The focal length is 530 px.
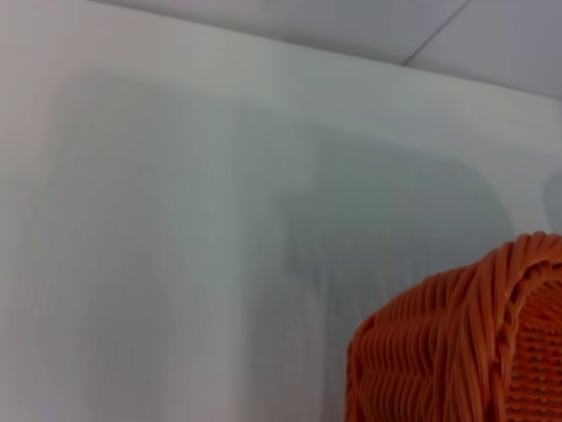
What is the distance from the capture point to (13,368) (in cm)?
23.8

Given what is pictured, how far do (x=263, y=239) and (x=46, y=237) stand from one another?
11.7 cm

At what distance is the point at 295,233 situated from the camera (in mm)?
328

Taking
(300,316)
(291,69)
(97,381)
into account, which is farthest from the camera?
(291,69)

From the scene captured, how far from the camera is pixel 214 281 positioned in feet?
0.96

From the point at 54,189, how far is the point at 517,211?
34.0 centimetres

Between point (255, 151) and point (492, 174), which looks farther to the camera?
point (492, 174)

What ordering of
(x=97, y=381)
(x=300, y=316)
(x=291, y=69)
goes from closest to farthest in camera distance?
(x=97, y=381)
(x=300, y=316)
(x=291, y=69)

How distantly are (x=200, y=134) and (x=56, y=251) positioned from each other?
110 millimetres

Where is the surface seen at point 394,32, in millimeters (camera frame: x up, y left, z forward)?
(132, -87, 395)

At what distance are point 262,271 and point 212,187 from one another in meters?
0.06

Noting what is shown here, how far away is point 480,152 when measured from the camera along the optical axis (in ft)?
1.42

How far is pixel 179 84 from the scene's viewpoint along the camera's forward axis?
334 mm

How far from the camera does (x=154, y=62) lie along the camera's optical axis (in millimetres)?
334

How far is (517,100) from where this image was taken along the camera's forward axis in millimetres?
480

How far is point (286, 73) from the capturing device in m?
0.38

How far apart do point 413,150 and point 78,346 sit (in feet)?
0.88

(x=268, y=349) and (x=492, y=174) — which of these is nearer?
(x=268, y=349)

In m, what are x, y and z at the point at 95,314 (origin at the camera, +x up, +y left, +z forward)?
(-0.049, 0.087, 0.261)

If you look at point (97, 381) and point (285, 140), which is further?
point (285, 140)

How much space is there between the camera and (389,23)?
1.260 feet

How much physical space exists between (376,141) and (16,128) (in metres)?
0.23

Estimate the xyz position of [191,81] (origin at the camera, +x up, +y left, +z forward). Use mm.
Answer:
(83, 53, 339)
